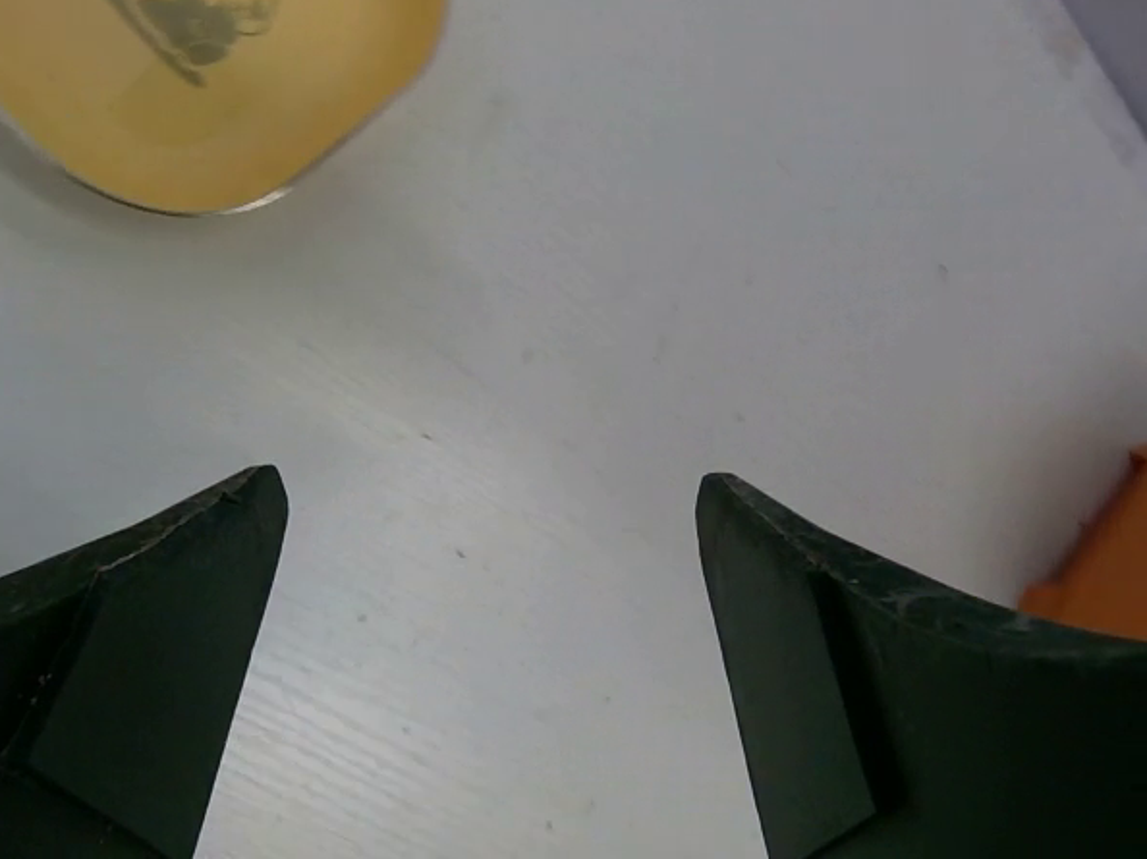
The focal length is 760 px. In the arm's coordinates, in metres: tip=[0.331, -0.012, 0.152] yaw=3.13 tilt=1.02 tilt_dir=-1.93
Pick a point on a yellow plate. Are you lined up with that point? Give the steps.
Yellow plate: pixel (184, 68)
Going straight down, the gripper lands at: (319, 465)
Gap right in the picture: about -0.048 m
Gap up in the picture: about 0.121 m
Picture right, in the arm's axes = (cos(yaw), sin(yaw)) = (cos(3.13), sin(3.13)) = (-1.000, 0.012)
Picture up, in the arm's axes = (-sin(yaw), cos(yaw)) = (-0.012, -1.000)
Move = gap right * picture right + gap up * picture up = -0.048 * (-1.000, 0.012) + 0.121 * (-0.012, -1.000) = (0.047, -0.122) m
New position = tip + move = (0.331, -0.012) + (0.047, -0.122) = (0.378, -0.134) m
Length of the move = sqrt(0.047^2 + (-0.122)^2) = 0.131 m
Lined up (within 0.02 m)? 0.131 >= 0.02, so no
